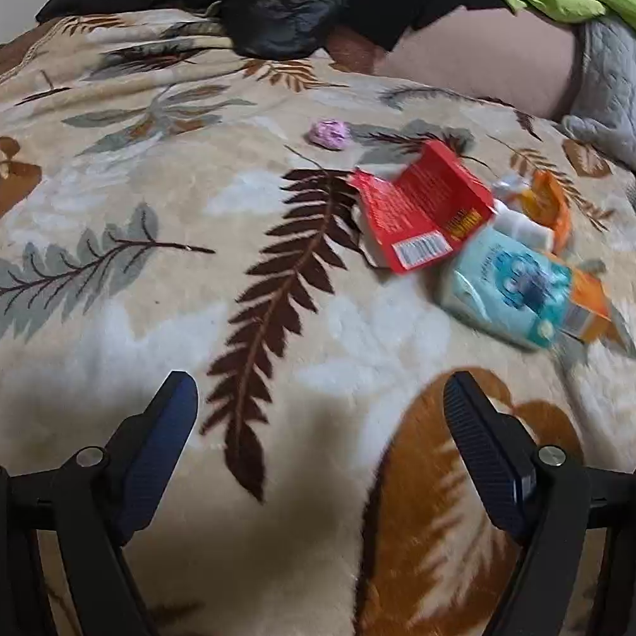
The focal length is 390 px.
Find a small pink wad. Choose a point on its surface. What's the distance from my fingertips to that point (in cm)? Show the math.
Where the fingertips would meet: at (321, 375), depth ~ 13.1 cm
Small pink wad: at (329, 132), depth ~ 30.8 cm
Forward = object depth - fingertip depth = 30.8 - 13.1 = 17.7 cm
Right of the fingertips ~ 0.6 cm
Down from the fingertips ~ -15.3 cm
Total distance = sqrt(forward**2 + right**2 + down**2) = sqrt(17.7**2 + 0.6**2 + (-15.3)**2) = 23.4 cm
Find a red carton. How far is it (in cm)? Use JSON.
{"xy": [421, 213], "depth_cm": 23.7}
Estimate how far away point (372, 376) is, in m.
0.18
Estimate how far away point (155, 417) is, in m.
0.09
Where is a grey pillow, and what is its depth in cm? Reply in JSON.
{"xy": [621, 105], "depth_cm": 46.2}
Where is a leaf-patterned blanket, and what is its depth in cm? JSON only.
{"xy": [84, 257], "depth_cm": 18.8}
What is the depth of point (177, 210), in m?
0.21
